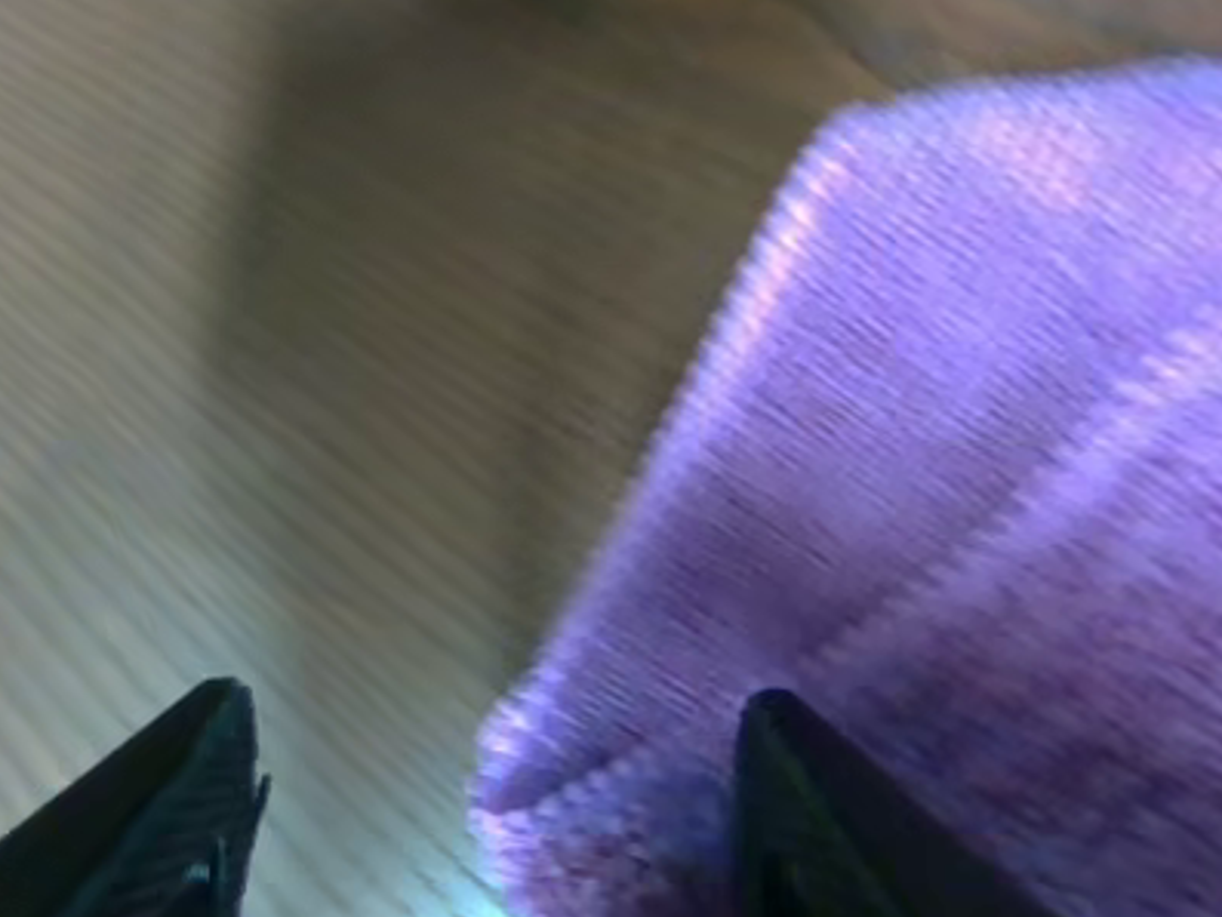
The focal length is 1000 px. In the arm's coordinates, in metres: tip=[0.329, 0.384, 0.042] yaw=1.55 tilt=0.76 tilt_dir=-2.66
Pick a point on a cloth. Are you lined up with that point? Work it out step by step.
Cloth: pixel (1060, 496)
Going straight down, the gripper lands at: (586, 736)
Gap right in the picture ≈ 0.052 m
Gap up in the picture ≈ 0.026 m
Picture right, in the arm's axes = (cos(yaw), sin(yaw)) = (cos(1.55), sin(1.55)) = (0.021, 1.000)
Picture up, in the arm's axes = (-sin(yaw), cos(yaw)) = (-1.000, 0.021)
Move = gap right × picture right + gap up × picture up = 0.052 × (0.021, 1.000) + 0.026 × (-1.000, 0.021) = (-0.025, 0.053) m
Goal = tip + move = (0.329, 0.384) + (-0.025, 0.053) = (0.304, 0.437) m
Distance to move = √((-0.025)² + 0.053²) = 0.059 m
Lined up (within 0.02 m)? 0.059 ≥ 0.02, so no
